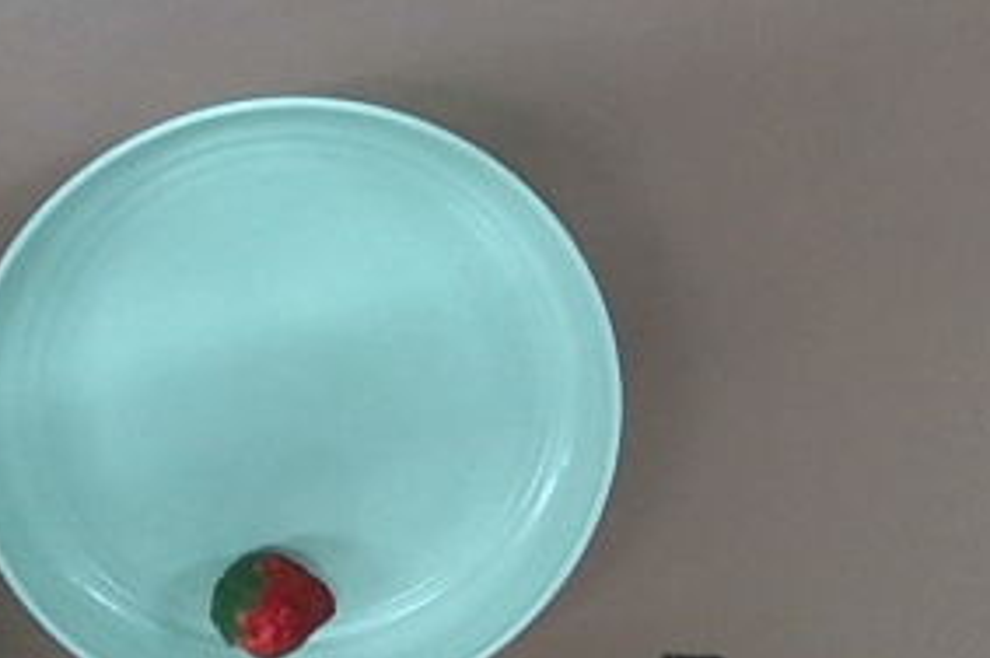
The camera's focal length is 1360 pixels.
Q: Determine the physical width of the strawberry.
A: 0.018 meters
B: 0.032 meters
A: B: 0.032 meters
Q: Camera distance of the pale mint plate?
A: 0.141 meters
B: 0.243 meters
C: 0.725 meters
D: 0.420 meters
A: D: 0.420 meters
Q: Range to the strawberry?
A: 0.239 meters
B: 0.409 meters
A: B: 0.409 meters
